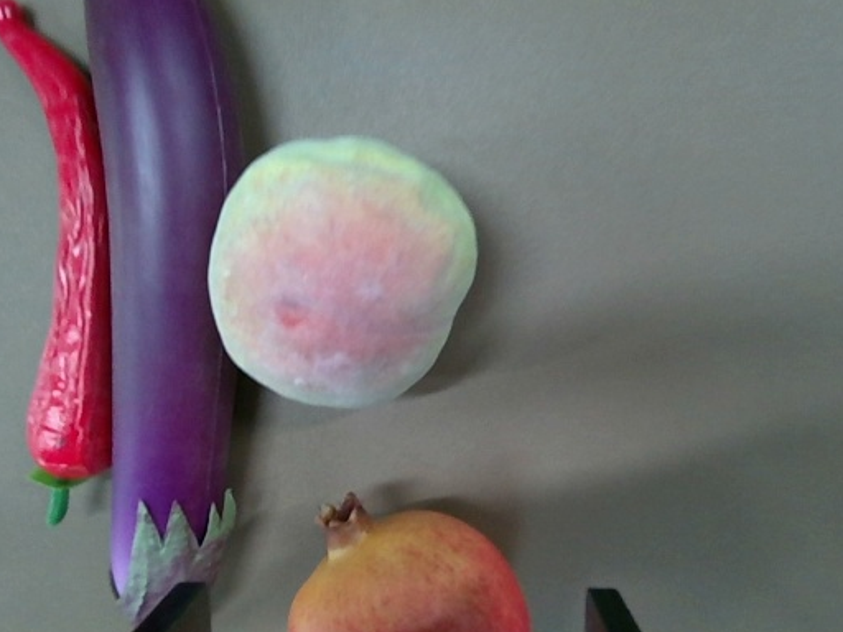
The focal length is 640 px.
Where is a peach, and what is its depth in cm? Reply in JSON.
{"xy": [344, 250], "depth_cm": 15.4}
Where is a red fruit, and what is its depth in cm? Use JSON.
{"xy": [410, 621], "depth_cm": 17.5}
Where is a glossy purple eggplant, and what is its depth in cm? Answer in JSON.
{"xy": [165, 101], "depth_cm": 18.2}
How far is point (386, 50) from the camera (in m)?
0.210
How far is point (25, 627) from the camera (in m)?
0.260
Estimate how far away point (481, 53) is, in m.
0.207
